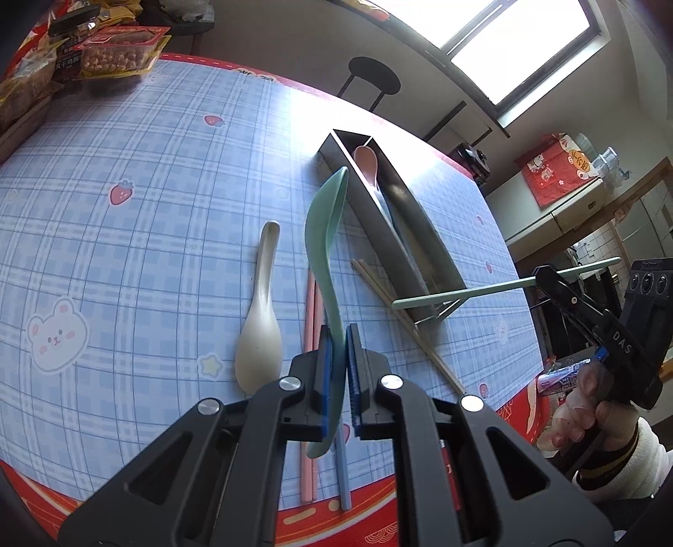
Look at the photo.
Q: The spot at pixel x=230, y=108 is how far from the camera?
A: Roughly 0.293 m
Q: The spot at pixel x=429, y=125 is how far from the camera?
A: Roughly 1.333 m
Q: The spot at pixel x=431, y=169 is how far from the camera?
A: Roughly 0.545 m
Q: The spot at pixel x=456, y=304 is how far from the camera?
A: Roughly 0.287 m
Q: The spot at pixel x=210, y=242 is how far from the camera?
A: Roughly 0.207 m
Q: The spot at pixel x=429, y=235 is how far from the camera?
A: Roughly 0.339 m
